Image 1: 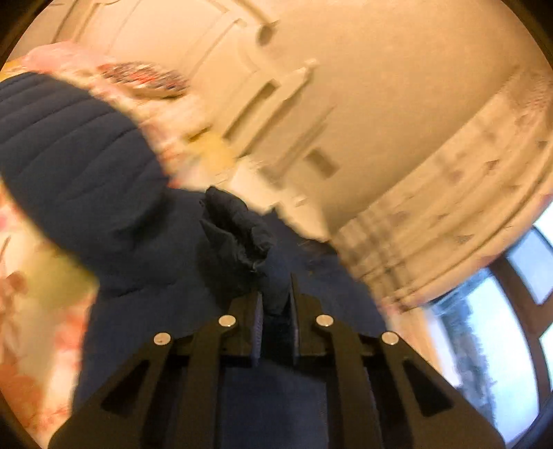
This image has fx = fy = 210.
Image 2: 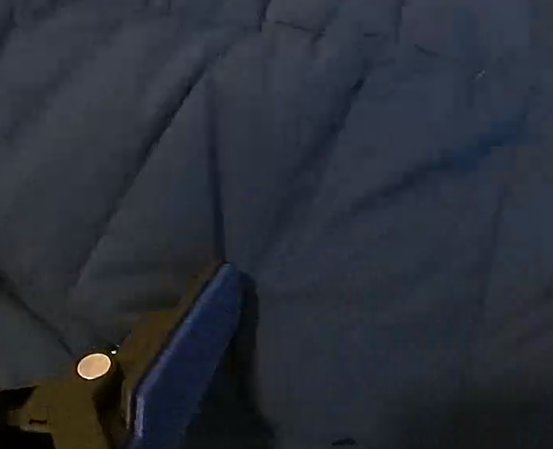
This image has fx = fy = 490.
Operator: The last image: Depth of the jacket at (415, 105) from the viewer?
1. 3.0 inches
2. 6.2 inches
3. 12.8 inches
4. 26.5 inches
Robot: 2
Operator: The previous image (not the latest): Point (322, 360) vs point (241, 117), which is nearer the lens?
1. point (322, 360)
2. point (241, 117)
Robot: 1
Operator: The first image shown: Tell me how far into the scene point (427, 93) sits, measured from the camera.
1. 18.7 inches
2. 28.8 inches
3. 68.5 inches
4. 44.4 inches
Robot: 2
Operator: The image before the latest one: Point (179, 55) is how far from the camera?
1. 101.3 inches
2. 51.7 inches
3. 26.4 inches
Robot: 3
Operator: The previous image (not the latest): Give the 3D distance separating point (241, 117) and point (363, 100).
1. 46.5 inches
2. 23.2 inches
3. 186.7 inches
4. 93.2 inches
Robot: 2
